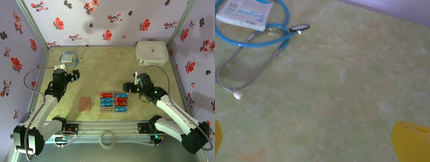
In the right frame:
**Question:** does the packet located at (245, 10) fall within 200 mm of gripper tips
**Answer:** No.

